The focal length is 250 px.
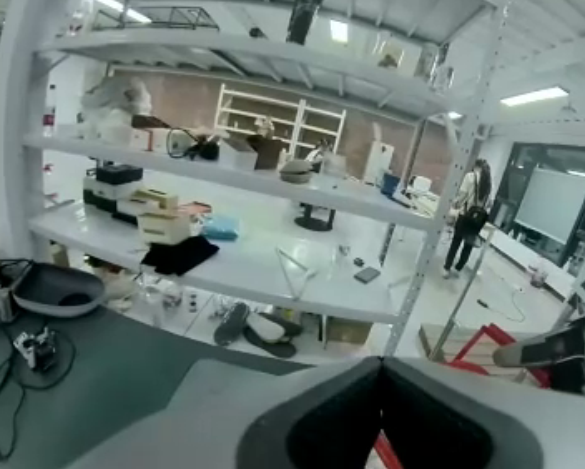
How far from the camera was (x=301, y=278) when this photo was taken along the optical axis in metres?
1.090

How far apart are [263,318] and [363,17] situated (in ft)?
5.374

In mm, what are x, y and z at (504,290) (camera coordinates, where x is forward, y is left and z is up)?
(2421, -2666, -766)

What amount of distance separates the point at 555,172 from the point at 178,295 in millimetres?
5426

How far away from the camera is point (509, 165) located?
12.724 ft

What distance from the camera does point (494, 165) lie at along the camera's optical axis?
160.24 inches

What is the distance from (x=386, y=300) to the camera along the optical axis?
1.002m

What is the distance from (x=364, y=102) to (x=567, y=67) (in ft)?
8.691

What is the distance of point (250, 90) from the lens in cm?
515.4

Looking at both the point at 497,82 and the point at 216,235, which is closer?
the point at 216,235

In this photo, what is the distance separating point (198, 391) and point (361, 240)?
117.23 inches

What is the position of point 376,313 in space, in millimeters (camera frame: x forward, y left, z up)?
(914, -313, -314)

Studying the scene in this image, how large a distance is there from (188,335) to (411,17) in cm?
184.6

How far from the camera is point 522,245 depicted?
10.586 feet

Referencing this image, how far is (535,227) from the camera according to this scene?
303.2 cm

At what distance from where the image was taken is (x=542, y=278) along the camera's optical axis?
8.180 ft

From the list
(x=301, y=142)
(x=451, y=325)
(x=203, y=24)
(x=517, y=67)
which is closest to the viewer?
(x=451, y=325)

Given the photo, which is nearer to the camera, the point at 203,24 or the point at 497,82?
the point at 203,24

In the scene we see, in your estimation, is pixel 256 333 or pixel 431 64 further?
pixel 256 333

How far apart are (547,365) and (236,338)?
1306 mm

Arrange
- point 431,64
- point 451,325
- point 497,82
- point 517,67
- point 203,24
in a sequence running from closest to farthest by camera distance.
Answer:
1. point 431,64
2. point 451,325
3. point 203,24
4. point 517,67
5. point 497,82

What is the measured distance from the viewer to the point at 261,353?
119.7cm

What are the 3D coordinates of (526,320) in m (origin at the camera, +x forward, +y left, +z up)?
(1.809, -2.381, -0.965)
